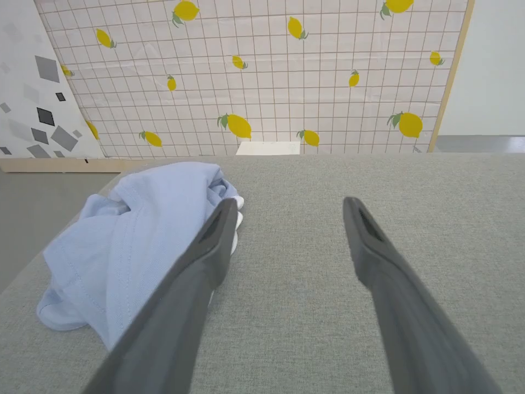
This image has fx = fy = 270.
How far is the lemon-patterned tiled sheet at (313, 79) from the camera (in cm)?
89.8
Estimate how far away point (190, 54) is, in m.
0.831
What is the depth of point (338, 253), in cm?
27.5
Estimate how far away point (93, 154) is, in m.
1.096
